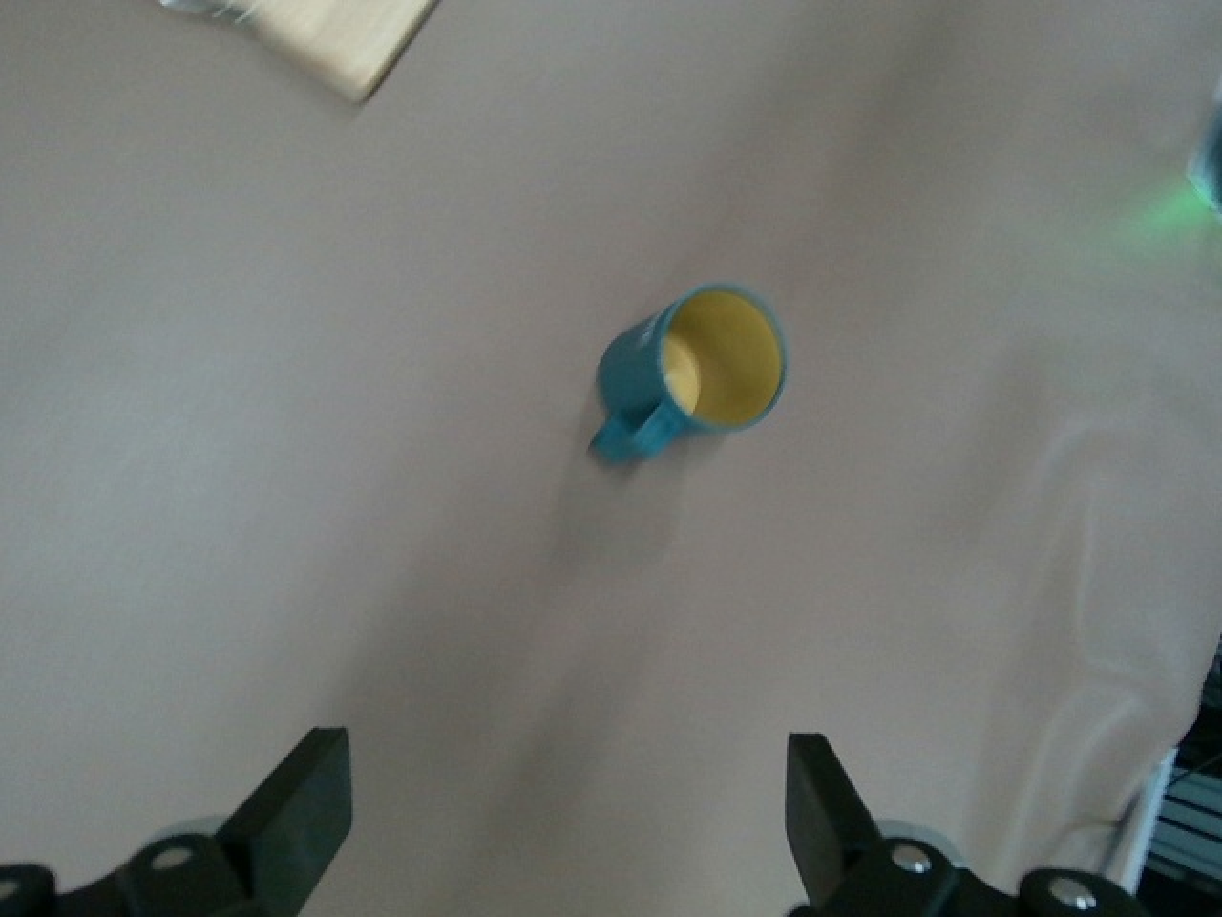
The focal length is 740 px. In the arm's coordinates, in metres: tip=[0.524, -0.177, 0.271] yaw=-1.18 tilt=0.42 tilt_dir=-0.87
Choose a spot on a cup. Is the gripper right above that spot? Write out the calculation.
Cup: at (697, 367)
Where the gripper would land: (405, 595)
Gap right in the image ≈ 0.197 m
Gap up in the image ≈ 0.142 m
Image right, in the arm's axes = (cos(yaw), sin(yaw)) = (cos(-1.18), sin(-1.18)) = (0.381, -0.925)
Image up, in the arm's axes = (-sin(yaw), cos(yaw)) = (0.925, 0.381)
Move = gap right * image right + gap up * image up = 0.197 * (0.381, -0.925) + 0.142 * (0.925, 0.381) = (0.206, -0.128) m
Target = tip + move = (0.524, -0.177) + (0.206, -0.128) = (0.730, -0.305) m
Distance to move = sqrt(0.206^2 + (-0.128)^2) = 0.243 m
Lined up (within 0.02 m)? 0.243 >= 0.02, so no
